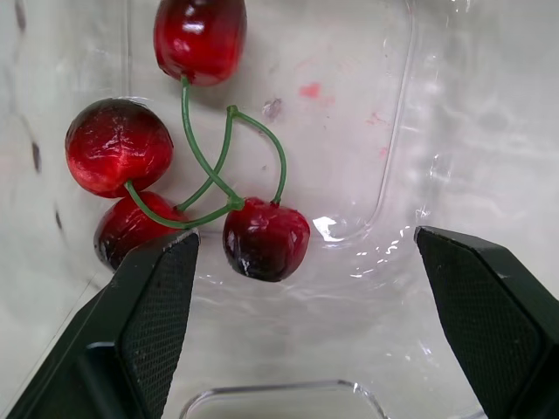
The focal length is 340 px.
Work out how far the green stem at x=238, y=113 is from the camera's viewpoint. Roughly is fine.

approximately 13 cm

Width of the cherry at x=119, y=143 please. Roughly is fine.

approximately 3 cm

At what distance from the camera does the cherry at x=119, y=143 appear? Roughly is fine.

approximately 10 cm

